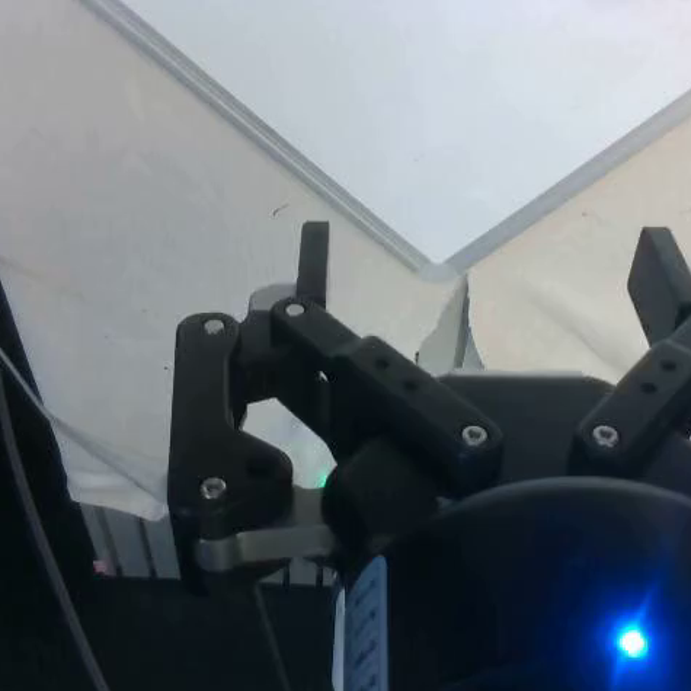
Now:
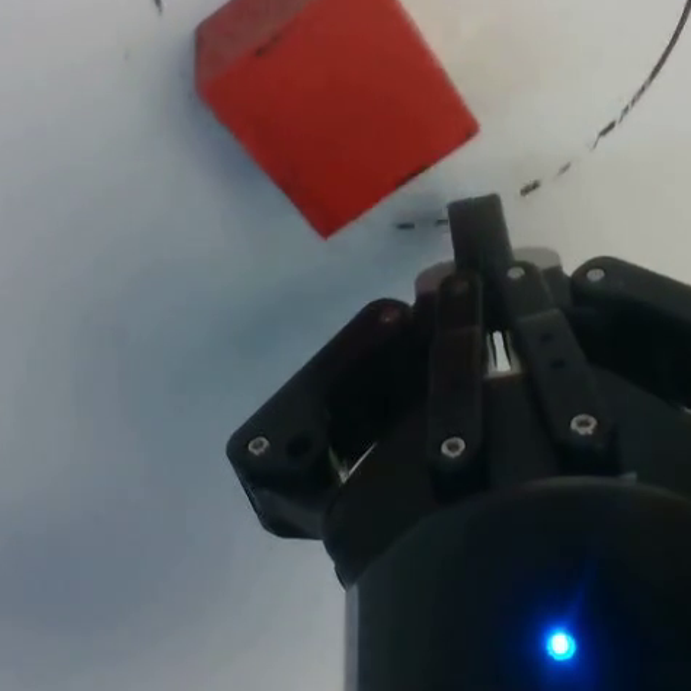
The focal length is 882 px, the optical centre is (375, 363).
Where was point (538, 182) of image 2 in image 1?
out of view
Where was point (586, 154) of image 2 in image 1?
out of view
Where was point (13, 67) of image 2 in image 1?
out of view
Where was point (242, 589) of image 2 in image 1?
out of view
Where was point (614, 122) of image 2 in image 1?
out of view
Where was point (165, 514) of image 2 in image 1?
out of view
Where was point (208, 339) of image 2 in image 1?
out of view
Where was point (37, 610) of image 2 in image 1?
out of view
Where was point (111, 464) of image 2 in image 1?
out of view
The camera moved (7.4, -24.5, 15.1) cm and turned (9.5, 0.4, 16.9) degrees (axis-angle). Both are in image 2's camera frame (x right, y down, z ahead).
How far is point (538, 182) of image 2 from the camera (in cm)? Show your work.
In image 1: out of view, so can't triangulate
Estimated depth ≈ 29.8 cm
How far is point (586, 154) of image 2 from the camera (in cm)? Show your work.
In image 1: out of view, so can't triangulate
Estimated depth ≈ 29.5 cm
